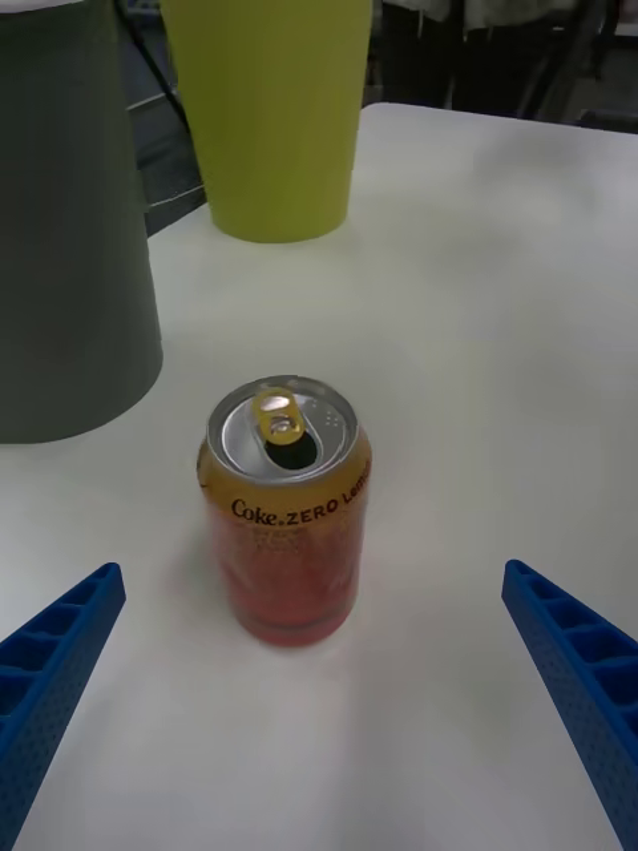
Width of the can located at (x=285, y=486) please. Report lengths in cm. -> 6.0
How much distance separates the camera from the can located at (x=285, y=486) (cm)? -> 17.3
